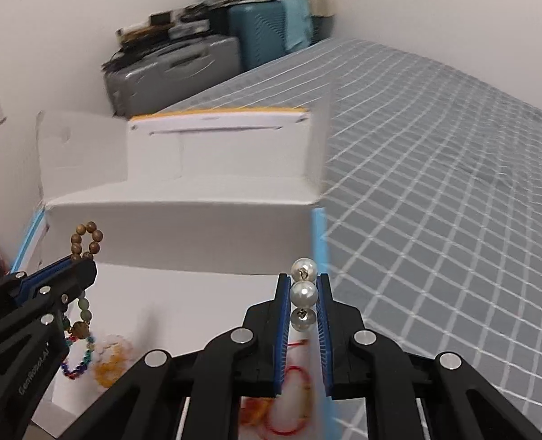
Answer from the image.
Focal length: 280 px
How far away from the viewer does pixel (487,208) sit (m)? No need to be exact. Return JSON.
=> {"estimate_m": 0.39}
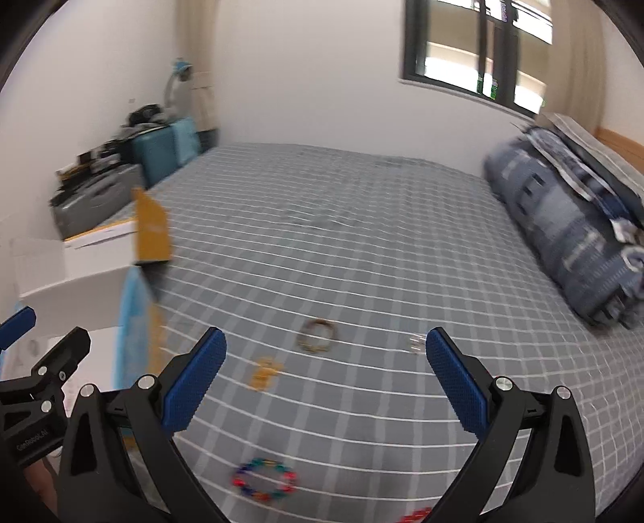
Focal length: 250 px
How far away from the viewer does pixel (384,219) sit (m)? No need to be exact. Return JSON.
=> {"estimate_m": 0.71}
